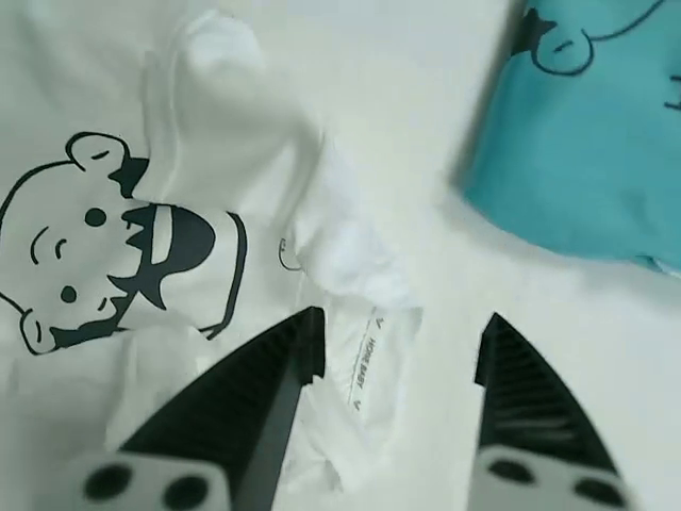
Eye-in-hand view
Camera distance of point (x=358, y=21)?
(A) 72.1 centimetres (B) 23.5 centimetres (C) 13.4 centimetres (D) 41.1 centimetres

B

Camera distance of the neck label near (x=368, y=357)?
(A) 7.7 centimetres (B) 14.2 centimetres (C) 26.1 centimetres

C

Camera distance of point (x=580, y=293)?
(A) 25.5 centimetres (B) 115.7 centimetres (C) 54.4 centimetres

A

Camera distance of point (x=640, y=159)?
(A) 40.5 centimetres (B) 22.4 centimetres

B

Camera distance of point (x=580, y=428)?
(A) 5.3 centimetres (B) 8.6 centimetres

B

Camera distance of point (x=187, y=416)?
(A) 9.2 centimetres (B) 6.1 centimetres

A

